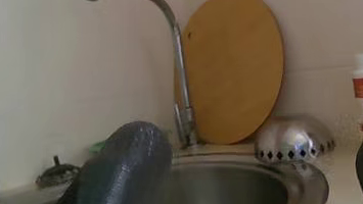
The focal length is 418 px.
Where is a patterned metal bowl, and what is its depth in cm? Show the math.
Location: (291, 141)
Edges: (254, 141), (332, 136)
Span in pixels = √((332 − 254)² + (141 − 136)²) = 78 px
Physical span ≈ 11.4 cm
Distance = focal length × physical span ÷ span in pixels = 418 × 11.4 ÷ 78 = 61.1 cm
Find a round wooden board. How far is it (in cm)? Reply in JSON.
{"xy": [231, 67], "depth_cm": 80.0}
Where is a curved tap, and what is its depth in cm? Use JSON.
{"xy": [178, 51], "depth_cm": 80.9}
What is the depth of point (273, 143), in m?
0.601
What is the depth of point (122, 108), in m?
0.828
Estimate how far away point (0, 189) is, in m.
0.661
